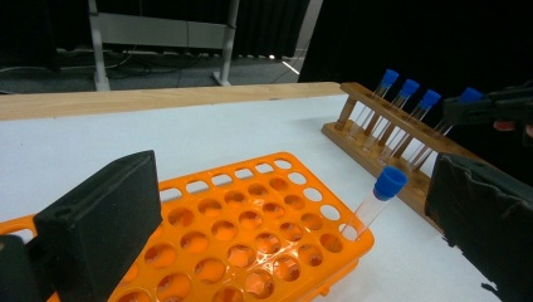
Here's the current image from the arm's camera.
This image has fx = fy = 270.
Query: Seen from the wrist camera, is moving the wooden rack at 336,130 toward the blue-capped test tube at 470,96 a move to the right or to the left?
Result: Right.
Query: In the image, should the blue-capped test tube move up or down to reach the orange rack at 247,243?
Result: Down.
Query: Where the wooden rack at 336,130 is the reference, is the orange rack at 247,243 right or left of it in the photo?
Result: Left.
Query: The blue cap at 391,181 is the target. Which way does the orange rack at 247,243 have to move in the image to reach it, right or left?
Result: Right.
